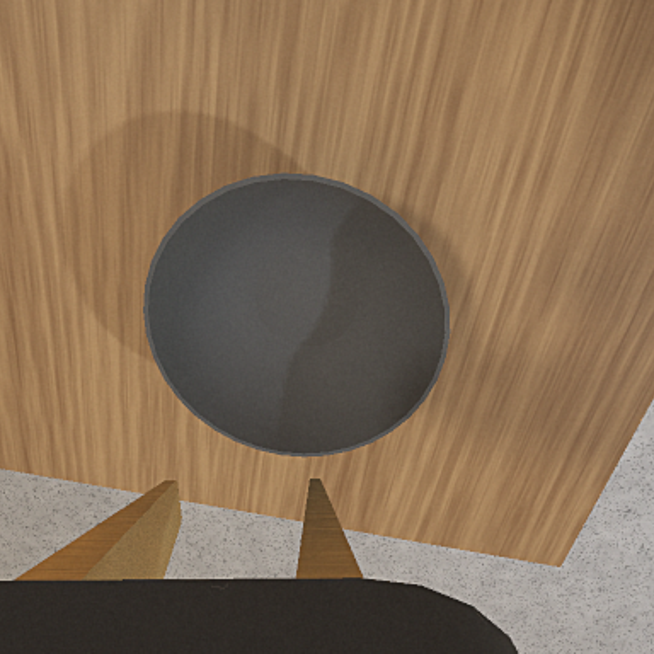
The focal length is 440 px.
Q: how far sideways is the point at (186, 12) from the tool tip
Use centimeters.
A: left: 6.1 cm
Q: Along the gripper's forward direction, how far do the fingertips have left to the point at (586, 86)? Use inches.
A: 7.4 in
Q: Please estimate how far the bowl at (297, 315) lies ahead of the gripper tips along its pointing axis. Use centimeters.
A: 21.3 cm
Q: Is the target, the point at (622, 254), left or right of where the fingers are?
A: right
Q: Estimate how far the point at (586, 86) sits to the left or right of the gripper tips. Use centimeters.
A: right: 17.5 cm
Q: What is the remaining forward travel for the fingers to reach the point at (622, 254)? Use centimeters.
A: 19.8 cm
